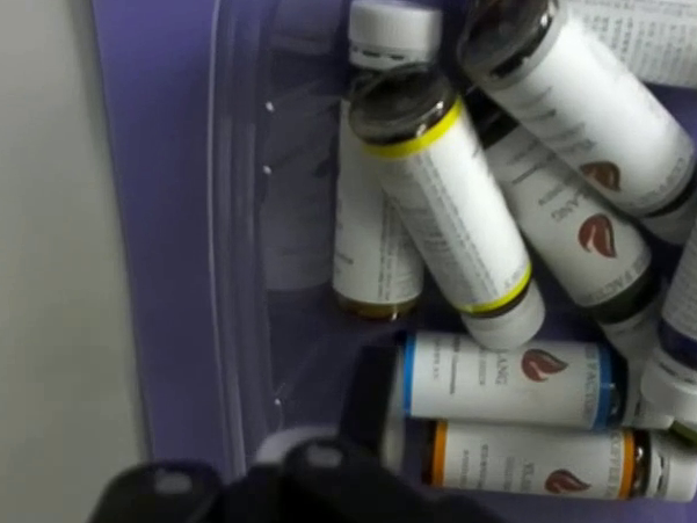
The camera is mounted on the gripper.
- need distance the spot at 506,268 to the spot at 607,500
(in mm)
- ~97 mm
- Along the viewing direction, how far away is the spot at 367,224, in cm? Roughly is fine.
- ~21 cm
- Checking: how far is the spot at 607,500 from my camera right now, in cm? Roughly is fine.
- ~25 cm
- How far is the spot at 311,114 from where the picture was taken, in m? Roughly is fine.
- ~0.23 m
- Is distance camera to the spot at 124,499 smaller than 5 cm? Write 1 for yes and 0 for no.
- 0
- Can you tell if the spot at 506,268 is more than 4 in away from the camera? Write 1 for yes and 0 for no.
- 1
